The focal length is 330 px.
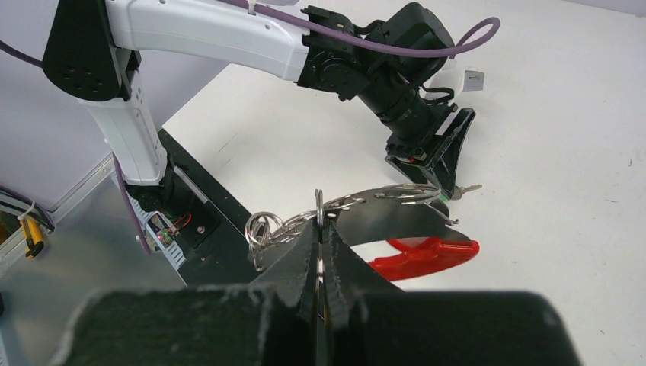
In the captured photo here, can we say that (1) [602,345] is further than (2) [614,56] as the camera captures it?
No

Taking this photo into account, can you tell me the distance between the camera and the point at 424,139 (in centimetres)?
41.7

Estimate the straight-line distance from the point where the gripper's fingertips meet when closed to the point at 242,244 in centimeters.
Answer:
45.7

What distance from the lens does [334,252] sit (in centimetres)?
10.1

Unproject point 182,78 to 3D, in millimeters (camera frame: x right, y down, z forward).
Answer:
(-363, -276, 840)

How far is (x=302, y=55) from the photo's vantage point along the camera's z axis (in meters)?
0.335

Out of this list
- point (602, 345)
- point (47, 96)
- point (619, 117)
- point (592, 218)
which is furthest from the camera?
point (47, 96)

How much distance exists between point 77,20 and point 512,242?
54.8cm

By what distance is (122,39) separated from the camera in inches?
11.99

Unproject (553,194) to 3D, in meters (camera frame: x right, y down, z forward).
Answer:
(0.328, 0.012, 0.464)

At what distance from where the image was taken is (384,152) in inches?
22.84

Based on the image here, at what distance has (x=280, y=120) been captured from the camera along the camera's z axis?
69.2 cm

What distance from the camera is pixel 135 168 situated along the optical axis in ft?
1.583

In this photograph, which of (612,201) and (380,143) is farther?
(380,143)

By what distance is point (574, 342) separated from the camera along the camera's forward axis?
14.99 inches

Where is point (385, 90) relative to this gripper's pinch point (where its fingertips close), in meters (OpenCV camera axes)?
(0.073, -0.130, 0.237)

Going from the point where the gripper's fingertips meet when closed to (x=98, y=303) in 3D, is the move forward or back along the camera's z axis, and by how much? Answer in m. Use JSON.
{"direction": "back", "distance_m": 0.117}

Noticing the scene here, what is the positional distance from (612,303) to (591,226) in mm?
97

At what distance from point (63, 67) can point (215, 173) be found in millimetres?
376

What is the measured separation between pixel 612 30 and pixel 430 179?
454 millimetres

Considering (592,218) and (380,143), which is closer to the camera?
(592,218)

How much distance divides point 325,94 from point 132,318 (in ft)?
2.270

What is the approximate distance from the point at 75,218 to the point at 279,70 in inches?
26.49

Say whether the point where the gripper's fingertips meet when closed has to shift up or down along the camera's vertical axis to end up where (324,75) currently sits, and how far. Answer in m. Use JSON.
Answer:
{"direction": "up", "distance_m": 0.136}

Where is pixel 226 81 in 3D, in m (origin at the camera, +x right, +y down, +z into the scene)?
(-0.240, -0.256, 0.809)

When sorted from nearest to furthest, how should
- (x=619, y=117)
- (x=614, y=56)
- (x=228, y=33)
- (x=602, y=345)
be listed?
1. (x=228, y=33)
2. (x=602, y=345)
3. (x=619, y=117)
4. (x=614, y=56)

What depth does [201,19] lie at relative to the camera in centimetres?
30.4
